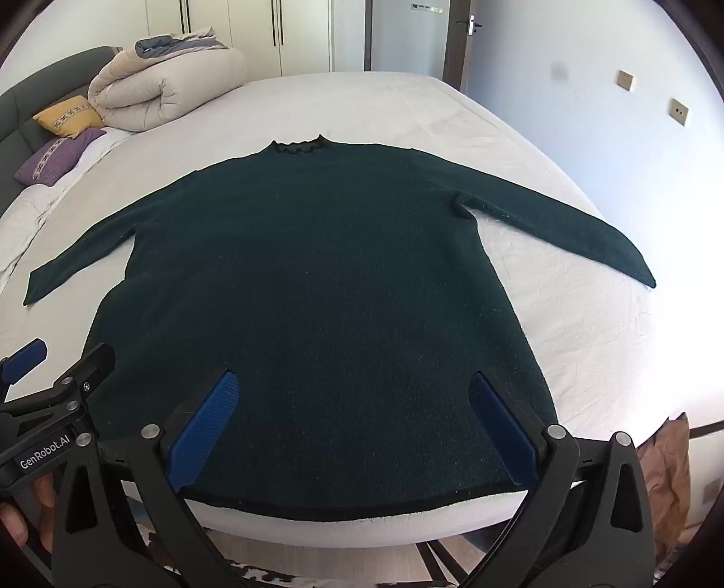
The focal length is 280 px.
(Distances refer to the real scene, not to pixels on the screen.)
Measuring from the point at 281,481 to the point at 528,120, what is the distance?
2.001m

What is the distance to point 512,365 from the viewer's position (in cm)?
27.9

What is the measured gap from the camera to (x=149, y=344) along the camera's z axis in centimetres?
26.2

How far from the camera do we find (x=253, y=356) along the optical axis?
27.1 centimetres

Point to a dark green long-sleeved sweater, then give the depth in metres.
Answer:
[317,281], 0.335 metres

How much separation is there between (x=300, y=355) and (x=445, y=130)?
0.732m

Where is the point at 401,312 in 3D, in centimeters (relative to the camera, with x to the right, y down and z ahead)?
(4.4, 2.1, 31.3)

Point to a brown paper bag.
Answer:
(670, 475)

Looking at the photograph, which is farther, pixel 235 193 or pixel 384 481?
pixel 235 193

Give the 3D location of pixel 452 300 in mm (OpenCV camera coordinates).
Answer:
(109, 8, 330)

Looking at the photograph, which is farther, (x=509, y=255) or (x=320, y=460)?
(x=509, y=255)

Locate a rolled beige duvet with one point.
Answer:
[168, 86]

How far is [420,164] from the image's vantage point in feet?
1.692

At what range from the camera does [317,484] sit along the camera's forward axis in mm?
201

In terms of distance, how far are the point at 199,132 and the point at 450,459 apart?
1.060 meters

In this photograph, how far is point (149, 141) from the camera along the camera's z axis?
0.725 meters

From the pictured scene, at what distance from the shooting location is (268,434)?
22.5 cm

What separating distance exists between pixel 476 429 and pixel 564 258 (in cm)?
35.0

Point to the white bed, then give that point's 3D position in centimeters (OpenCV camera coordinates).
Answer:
[566,294], at (31.7, 0.1, 35.2)

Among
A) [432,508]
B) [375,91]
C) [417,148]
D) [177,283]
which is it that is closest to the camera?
[432,508]

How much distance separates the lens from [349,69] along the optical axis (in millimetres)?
2111
